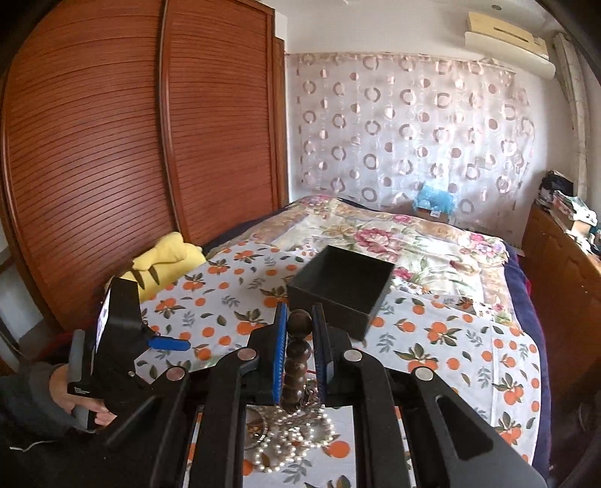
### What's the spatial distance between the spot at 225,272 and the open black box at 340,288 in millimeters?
230 millimetres

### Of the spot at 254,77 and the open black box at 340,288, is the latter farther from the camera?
no

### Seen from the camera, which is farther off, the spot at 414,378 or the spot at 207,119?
the spot at 207,119

